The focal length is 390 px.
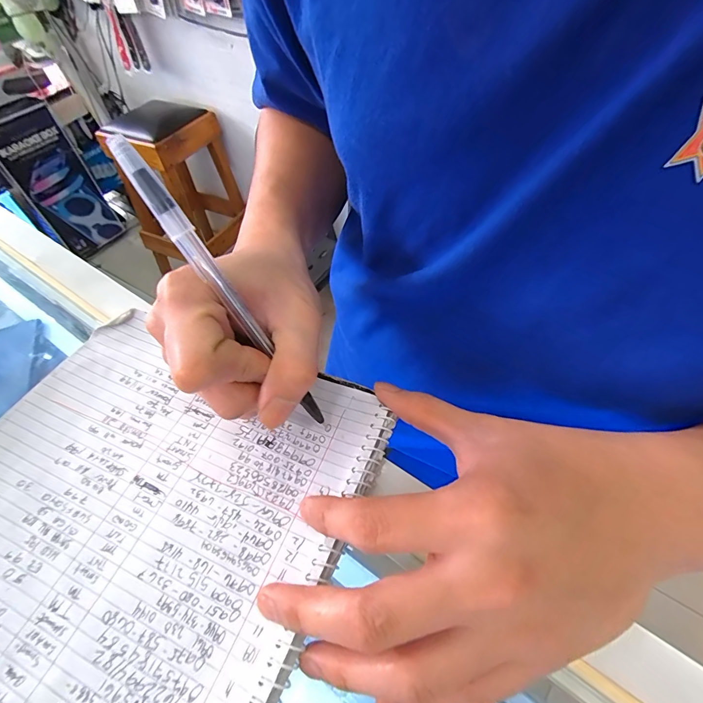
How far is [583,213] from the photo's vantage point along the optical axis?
0.529ft

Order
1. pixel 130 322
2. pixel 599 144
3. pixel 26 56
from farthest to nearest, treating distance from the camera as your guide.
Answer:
1. pixel 26 56
2. pixel 130 322
3. pixel 599 144

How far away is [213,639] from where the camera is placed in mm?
162

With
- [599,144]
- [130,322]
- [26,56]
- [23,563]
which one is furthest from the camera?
[26,56]

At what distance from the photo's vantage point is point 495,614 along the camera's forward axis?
0.436 feet

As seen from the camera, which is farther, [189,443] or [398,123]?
[189,443]

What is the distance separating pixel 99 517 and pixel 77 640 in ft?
0.161

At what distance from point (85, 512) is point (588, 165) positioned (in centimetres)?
27.2

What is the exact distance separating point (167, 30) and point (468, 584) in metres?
1.732

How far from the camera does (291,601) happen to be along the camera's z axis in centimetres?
15.0

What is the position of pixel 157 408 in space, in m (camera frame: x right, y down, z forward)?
(-0.112, 0.033, 0.226)

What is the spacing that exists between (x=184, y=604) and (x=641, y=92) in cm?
25.9

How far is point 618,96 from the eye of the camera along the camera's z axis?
13.1 cm

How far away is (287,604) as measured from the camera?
15.0 cm

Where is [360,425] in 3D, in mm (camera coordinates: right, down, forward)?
(5, 40, 210)

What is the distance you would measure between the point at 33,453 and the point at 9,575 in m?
0.059

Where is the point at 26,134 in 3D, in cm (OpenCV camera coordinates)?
(-135.2, -89.9, 160.9)

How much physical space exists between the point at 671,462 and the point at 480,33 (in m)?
0.187

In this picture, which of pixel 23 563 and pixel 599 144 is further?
pixel 23 563

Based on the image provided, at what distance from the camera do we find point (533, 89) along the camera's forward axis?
14.4 cm

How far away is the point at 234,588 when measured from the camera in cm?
17.2

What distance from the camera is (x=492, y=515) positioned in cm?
13.5

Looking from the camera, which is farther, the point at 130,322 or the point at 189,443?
the point at 130,322
